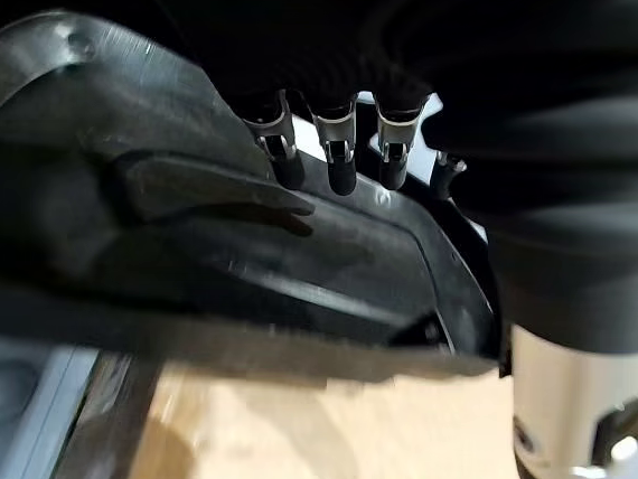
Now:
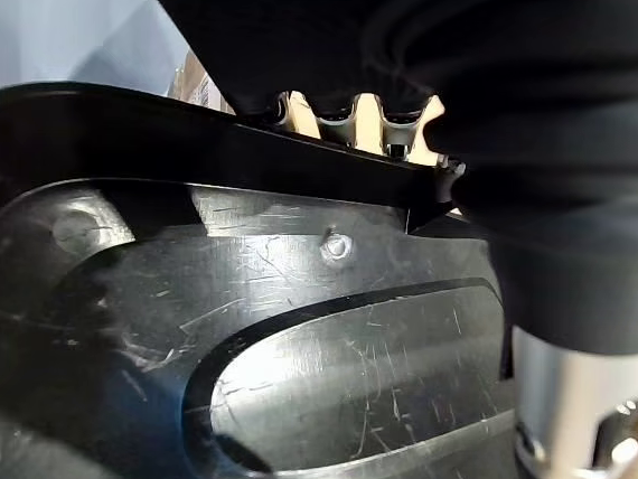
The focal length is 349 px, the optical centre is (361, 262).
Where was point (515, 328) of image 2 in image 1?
on the gripper
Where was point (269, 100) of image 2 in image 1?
on the gripper
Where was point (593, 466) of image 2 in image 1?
on the gripper
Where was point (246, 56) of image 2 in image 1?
on the gripper
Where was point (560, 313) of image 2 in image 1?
on the gripper
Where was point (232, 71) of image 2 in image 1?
on the gripper
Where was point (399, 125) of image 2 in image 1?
on the gripper
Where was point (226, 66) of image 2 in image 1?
on the gripper
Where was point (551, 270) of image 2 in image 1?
on the gripper
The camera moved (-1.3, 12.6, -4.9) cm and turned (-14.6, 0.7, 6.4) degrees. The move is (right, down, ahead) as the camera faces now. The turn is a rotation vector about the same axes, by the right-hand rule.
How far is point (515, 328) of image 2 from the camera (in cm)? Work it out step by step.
Same point in image 1: it moves with the camera, so can't triangulate
Depth by eye ~ 7.0 cm
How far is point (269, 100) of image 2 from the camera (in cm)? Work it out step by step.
Same point in image 1: it moves with the camera, so can't triangulate
Depth by eye ~ 10.2 cm
